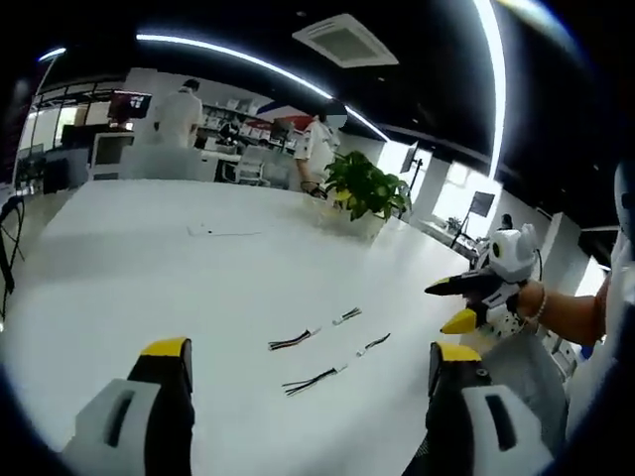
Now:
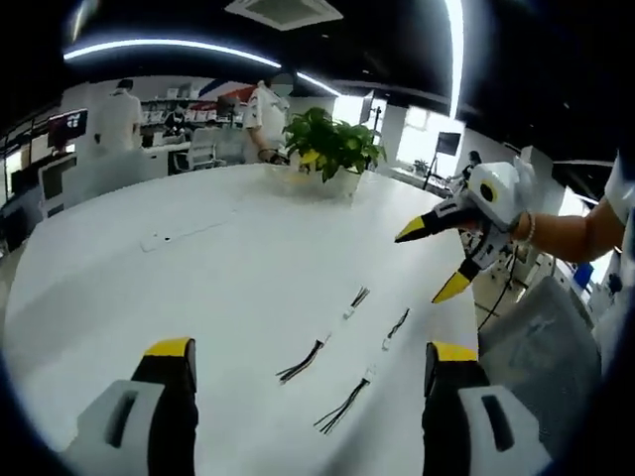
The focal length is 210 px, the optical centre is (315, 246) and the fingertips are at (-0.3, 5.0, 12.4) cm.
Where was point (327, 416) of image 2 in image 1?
[294, 384]
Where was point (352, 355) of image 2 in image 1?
[330, 350]
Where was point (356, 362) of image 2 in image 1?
[331, 356]
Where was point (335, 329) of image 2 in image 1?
[324, 327]
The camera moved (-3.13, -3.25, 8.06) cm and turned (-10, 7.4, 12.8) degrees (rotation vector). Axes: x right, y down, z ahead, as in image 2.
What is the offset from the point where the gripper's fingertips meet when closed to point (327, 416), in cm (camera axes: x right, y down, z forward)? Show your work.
Same point in image 1: (294, 384)
Lens distortion: too large to triangulate
Depth ~ 15.0 cm
Right of the camera ~ 1.2 cm
Down from the camera ~ 16.2 cm
From the fingertips = (right, down, depth) - fingertips = (1.2, 16.2, 15.0) - (-0.3, 5.0, 12.4) = (1.5, 11.2, 2.6) cm
Would the fingertips close on that exact spot? no
